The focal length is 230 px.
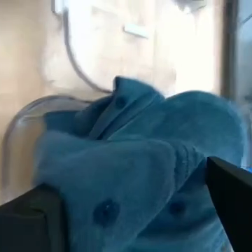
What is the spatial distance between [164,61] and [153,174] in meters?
0.259

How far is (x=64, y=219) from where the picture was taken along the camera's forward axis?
0.234 ft

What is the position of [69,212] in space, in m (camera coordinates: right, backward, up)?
(-0.018, -0.074, -0.028)

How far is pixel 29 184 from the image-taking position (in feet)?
0.745

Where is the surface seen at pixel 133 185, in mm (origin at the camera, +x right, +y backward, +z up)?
(3, -88, -23)

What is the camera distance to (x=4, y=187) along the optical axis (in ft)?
0.707

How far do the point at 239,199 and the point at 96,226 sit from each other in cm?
5.1

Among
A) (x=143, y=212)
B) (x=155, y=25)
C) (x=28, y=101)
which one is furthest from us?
(x=155, y=25)

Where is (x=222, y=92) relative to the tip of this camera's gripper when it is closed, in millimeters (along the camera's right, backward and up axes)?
(160, -290, 78)

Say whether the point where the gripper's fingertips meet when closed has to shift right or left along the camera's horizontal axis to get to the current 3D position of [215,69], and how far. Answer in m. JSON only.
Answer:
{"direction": "right", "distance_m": 0.144}

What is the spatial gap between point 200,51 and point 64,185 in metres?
0.350

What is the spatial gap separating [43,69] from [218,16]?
1.044 ft

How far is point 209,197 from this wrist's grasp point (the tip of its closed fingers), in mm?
32

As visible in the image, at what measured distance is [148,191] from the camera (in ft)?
0.293

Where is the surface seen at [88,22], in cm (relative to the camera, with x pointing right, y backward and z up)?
(-4.2, -25.3, 11.6)

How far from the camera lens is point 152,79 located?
0.312 metres

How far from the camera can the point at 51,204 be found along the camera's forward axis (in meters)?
0.063

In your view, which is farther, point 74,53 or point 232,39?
point 232,39

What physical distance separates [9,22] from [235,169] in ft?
0.735

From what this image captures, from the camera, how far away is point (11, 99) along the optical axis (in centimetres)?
21.3

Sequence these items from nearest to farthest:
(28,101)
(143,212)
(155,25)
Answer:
(143,212) < (28,101) < (155,25)

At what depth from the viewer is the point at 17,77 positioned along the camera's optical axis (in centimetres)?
21.5

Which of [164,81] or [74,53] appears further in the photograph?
[164,81]

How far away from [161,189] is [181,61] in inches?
11.32

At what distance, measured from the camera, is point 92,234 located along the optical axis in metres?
0.080

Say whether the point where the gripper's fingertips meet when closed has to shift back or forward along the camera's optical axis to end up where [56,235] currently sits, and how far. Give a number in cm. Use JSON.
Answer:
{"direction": "back", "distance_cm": 4.3}
